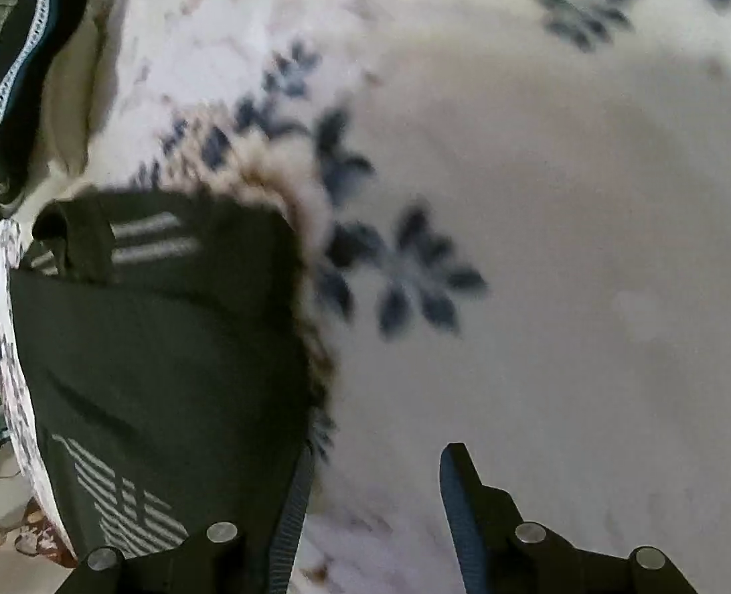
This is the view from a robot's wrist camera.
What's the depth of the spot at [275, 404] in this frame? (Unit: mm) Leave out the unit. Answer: 220
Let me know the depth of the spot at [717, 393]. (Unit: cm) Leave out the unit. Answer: 11.1
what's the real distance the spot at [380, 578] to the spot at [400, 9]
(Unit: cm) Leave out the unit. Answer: 31.0
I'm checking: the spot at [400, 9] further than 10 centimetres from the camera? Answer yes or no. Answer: yes
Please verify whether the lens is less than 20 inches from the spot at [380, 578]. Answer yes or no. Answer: yes
